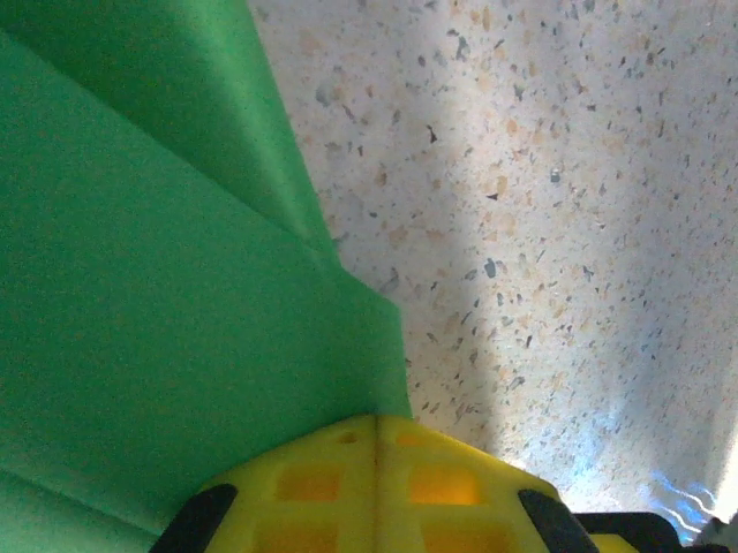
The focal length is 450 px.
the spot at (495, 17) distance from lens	7.9 centimeters
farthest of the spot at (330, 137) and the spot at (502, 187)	The spot at (502, 187)
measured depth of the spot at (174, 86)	5.7 centimeters
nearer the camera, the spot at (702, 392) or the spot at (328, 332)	The spot at (328, 332)
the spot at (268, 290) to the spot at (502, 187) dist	5.3 centimeters
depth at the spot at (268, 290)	7.1 centimeters
